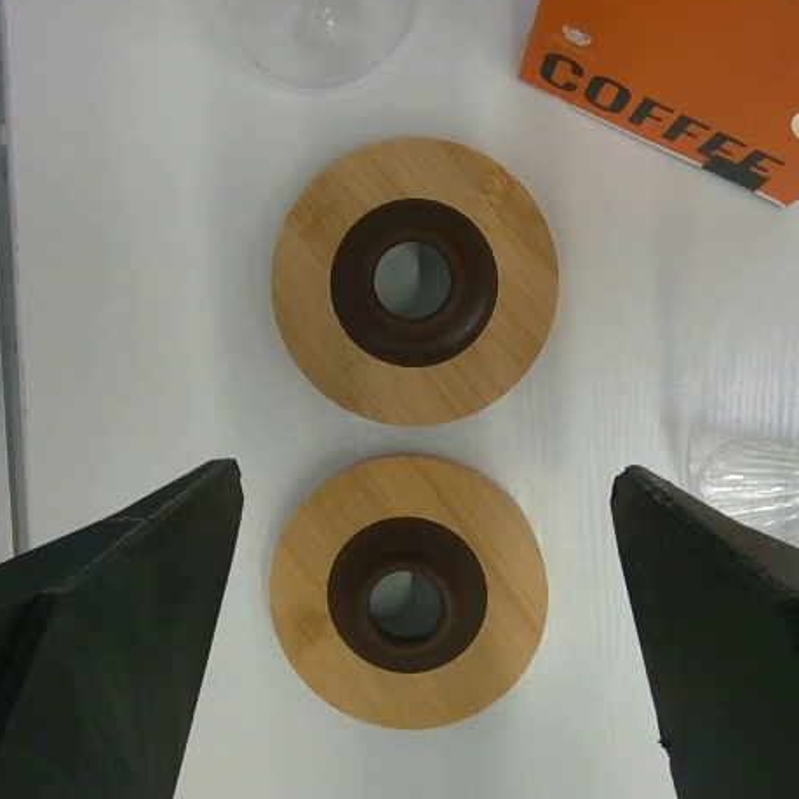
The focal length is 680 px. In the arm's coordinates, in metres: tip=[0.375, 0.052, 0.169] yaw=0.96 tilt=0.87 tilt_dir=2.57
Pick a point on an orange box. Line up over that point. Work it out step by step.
Orange box: at (705, 65)
Spot straight below the gripper: (441, 438)
Error right in the picture ~ 0.090 m
Error up in the picture ~ 0.128 m
Picture right, in the arm's axes = (cos(yaw), sin(yaw)) = (cos(0.96), sin(0.96)) = (0.574, 0.819)
Picture up, in the arm's axes = (-sin(yaw), cos(yaw)) = (-0.819, 0.574)
Move = error right * picture right + error up * picture up = 0.090 * (0.574, 0.819) + 0.128 * (-0.819, 0.574) = (-0.053, 0.147) m
Goal = tip + move = (0.375, 0.052) + (-0.053, 0.147) = (0.322, 0.199) m
Length of the move = sqrt((-0.053)**2 + 0.147**2) = 0.156 m
Lined up before moving (within 0.02 m)? 0.156 >= 0.02, so no
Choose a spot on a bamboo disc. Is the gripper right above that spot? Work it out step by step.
Bamboo disc: at (437, 368)
Spot straight below the gripper: (441, 438)
Error right in the picture ~ 0.000 m
Error up in the picture ~ 0.030 m
Picture right, in the arm's axes = (cos(yaw), sin(yaw)) = (cos(0.96), sin(0.96)) = (0.574, 0.819)
Picture up, in the arm's axes = (-sin(yaw), cos(yaw)) = (-0.819, 0.574)
Move = error right * picture right + error up * picture up = 0.000 * (0.574, 0.819) + 0.030 * (-0.819, 0.574) = (-0.025, 0.017) m
Goal = tip + move = (0.375, 0.052) + (-0.025, 0.017) = (0.350, 0.069) m
Length of the move = sqrt((-0.025)**2 + 0.017**2) = 0.030 m
Lined up (within 0.02 m)? 0.030 >= 0.02, so no
